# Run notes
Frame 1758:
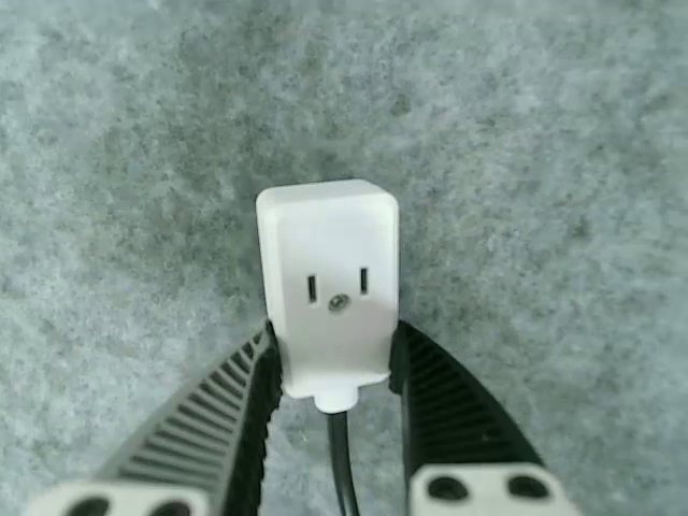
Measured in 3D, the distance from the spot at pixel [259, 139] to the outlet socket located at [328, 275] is 41 mm.
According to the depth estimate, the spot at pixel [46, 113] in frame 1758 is 130 mm from the camera.
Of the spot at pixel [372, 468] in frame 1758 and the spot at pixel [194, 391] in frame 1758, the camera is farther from the spot at pixel [372, 468] in frame 1758.
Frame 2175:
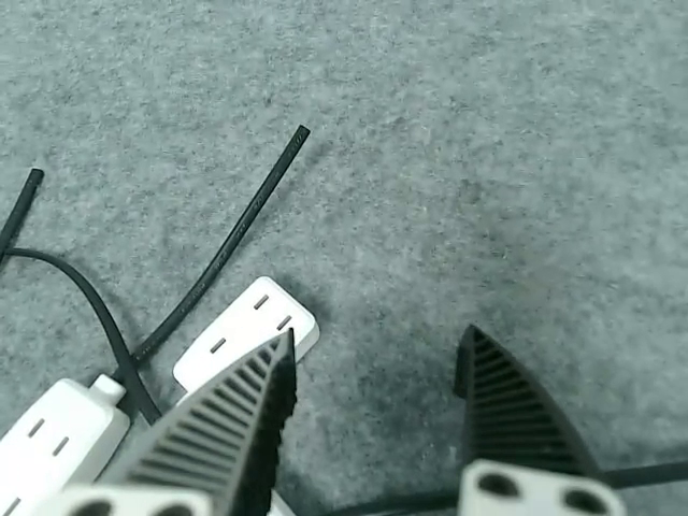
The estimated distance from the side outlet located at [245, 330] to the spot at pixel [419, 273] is 75 mm.
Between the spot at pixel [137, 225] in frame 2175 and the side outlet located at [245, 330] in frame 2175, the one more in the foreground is the side outlet located at [245, 330] in frame 2175.
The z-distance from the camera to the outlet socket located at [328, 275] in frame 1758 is 111 mm.
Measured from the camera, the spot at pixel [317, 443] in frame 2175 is 177 mm away.
